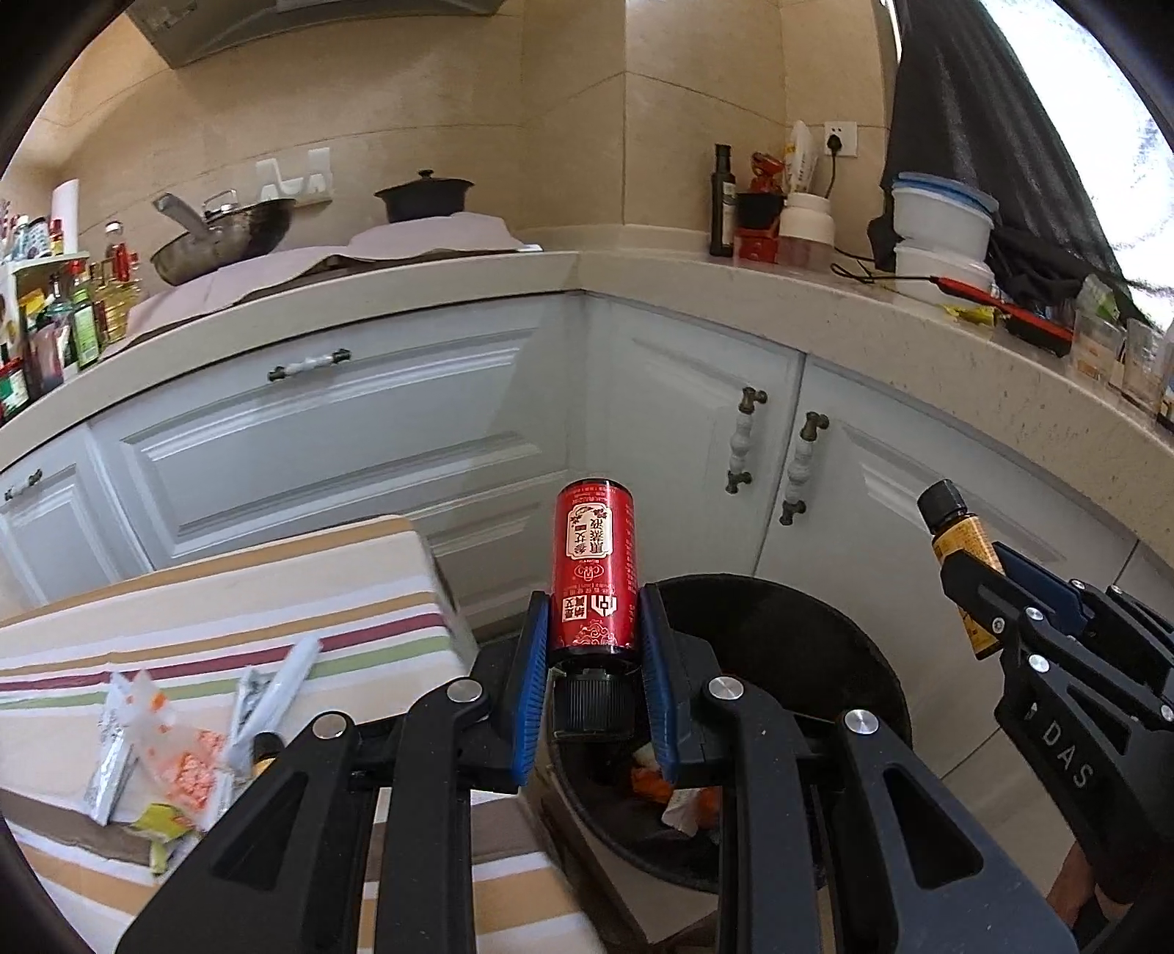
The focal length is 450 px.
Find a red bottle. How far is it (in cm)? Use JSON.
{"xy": [593, 650], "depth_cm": 10.0}
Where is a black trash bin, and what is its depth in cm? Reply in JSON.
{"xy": [772, 634], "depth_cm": 37.6}
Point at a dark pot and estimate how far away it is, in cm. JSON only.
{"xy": [430, 197], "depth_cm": 66.2}
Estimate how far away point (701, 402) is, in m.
0.510
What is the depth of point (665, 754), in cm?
6.6
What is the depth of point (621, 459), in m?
0.705
